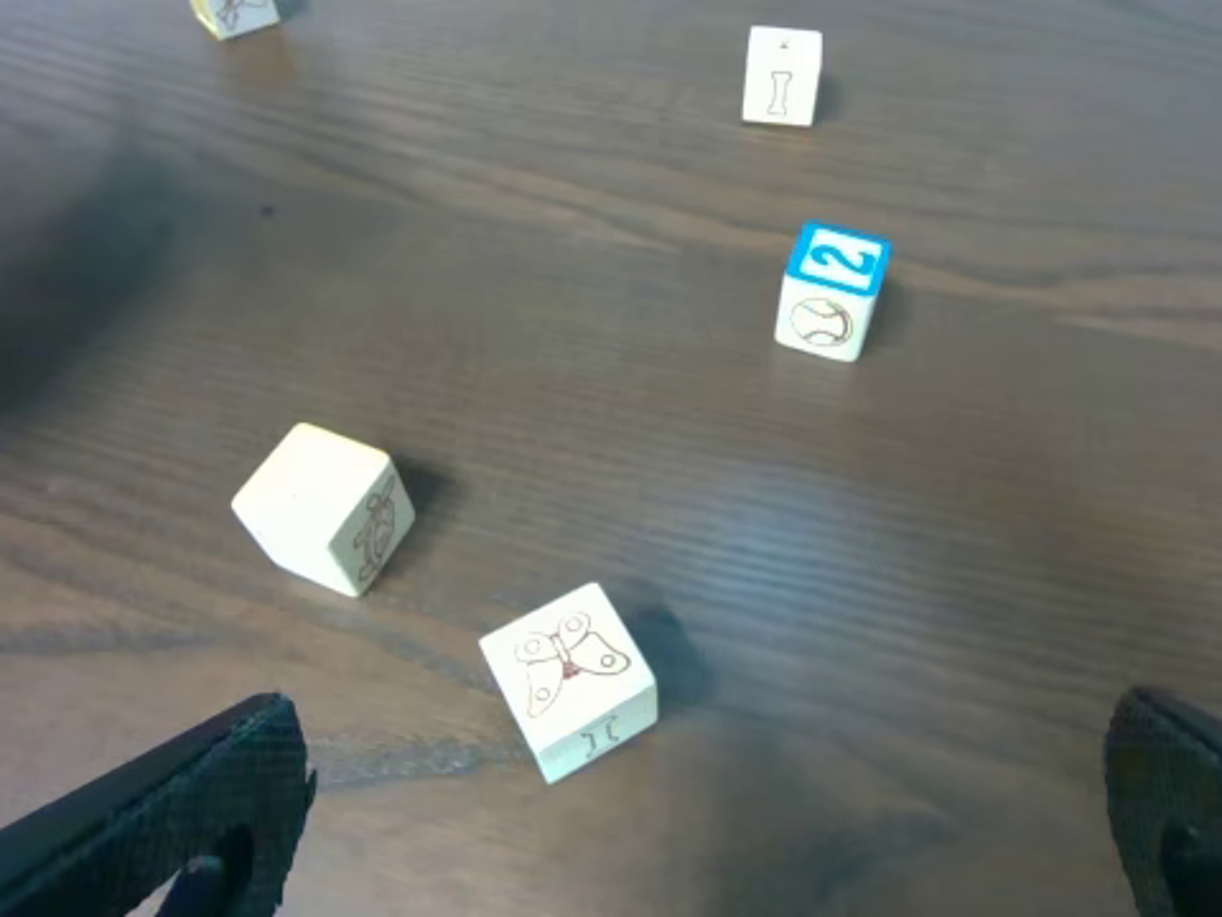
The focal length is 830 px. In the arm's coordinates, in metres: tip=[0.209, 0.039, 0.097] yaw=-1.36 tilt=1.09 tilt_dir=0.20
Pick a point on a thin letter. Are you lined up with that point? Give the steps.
Thin letter: at (782, 77)
Where the gripper would land if lowered vertically: (685, 915)
Error right in the picture: about 0.036 m
Error up in the picture: about 0.304 m
Picture right, in the arm's axes = (cos(yaw), sin(yaw)) = (cos(-1.36), sin(-1.36)) = (0.209, -0.978)
Picture up, in the arm's axes = (-sin(yaw), cos(yaw)) = (0.978, 0.209)
Move = error right * picture right + error up * picture up = 0.036 * (0.209, -0.978) + 0.304 * (0.978, 0.209) = (0.305, 0.028) m
Goal = tip + move = (0.209, 0.039) + (0.305, 0.028) = (0.514, 0.067) m
Length of the move = sqrt(0.305^2 + 0.028^2) = 0.306 m
Lined up (within 0.02 m)? 0.306 >= 0.02, so no
